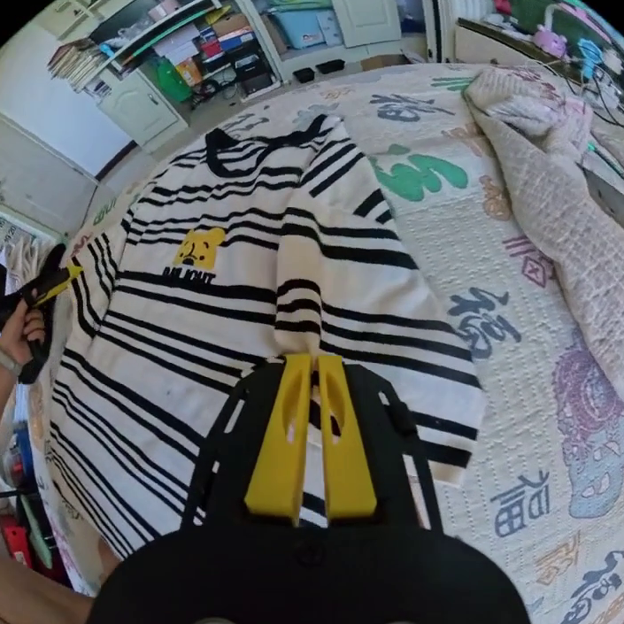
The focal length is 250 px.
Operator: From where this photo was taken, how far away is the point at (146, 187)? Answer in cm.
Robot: Approximately 35.1cm.
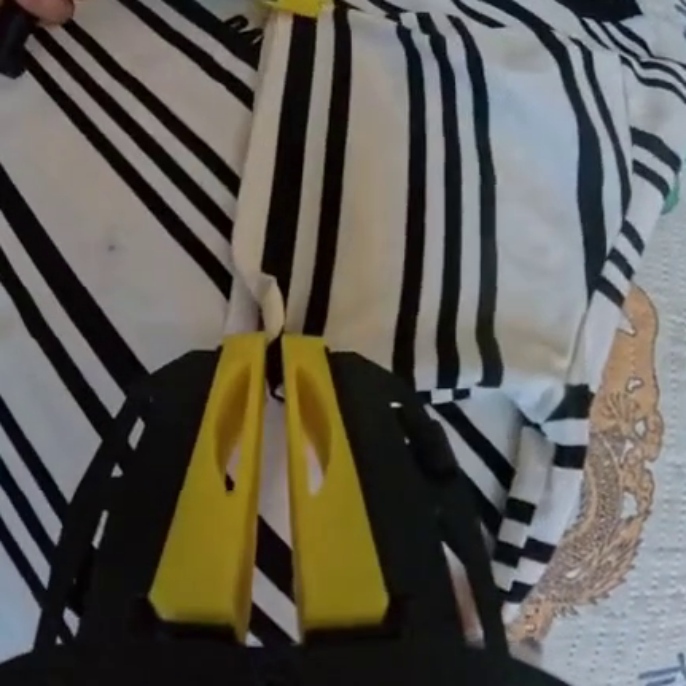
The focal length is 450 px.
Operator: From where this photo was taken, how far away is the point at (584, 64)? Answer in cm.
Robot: Approximately 18.1cm.
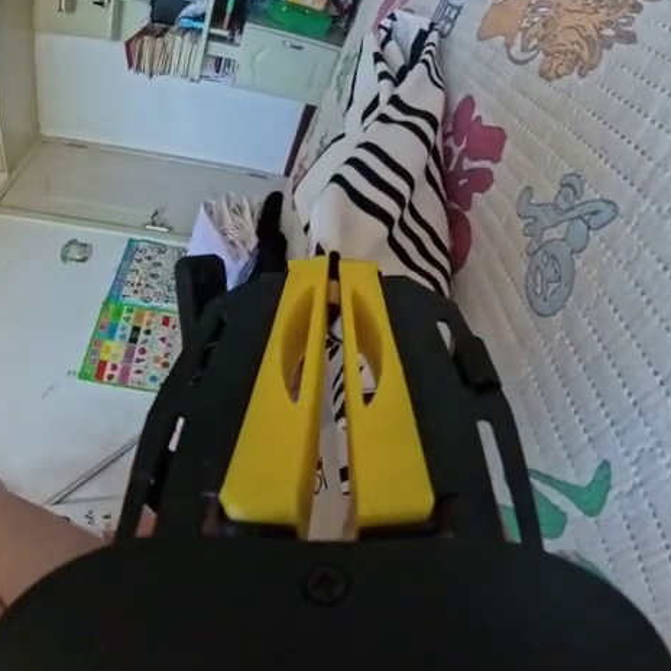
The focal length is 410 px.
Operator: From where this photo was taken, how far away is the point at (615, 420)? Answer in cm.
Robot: Approximately 12.1cm.
